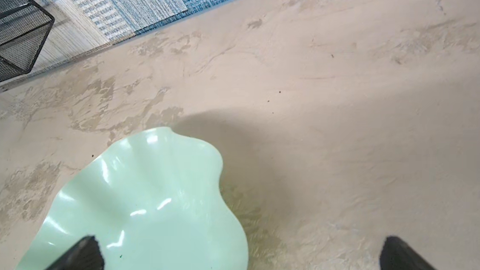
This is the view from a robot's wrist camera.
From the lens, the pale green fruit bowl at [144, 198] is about 12 in away.
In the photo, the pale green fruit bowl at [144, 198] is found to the left of the gripper.
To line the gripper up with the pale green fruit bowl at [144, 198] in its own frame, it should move 4 in to the left and 6 in down.
